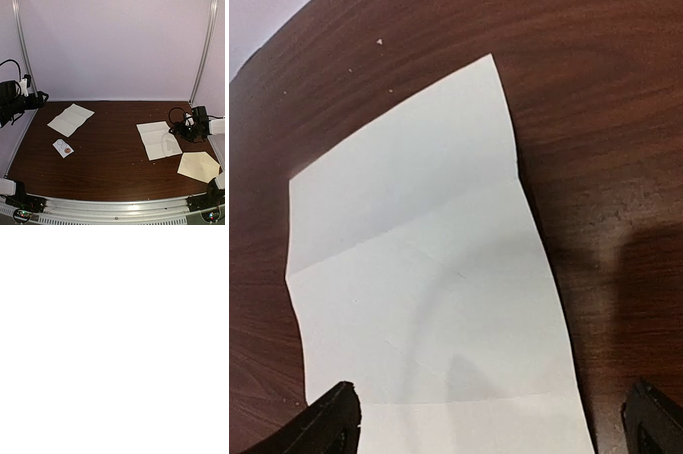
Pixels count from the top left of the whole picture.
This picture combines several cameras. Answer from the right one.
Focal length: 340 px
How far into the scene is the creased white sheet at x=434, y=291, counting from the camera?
16.0 centimetres
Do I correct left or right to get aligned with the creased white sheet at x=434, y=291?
left
